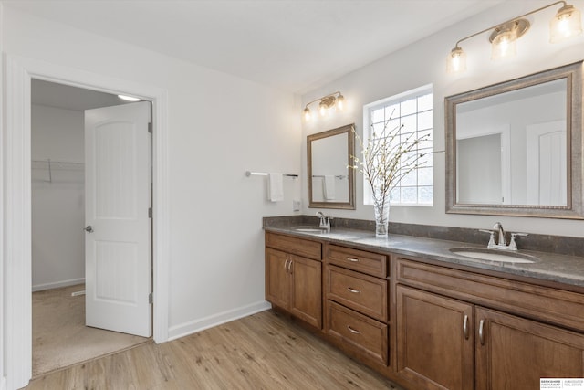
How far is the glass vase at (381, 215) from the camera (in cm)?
224.2
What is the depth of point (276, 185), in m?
3.05
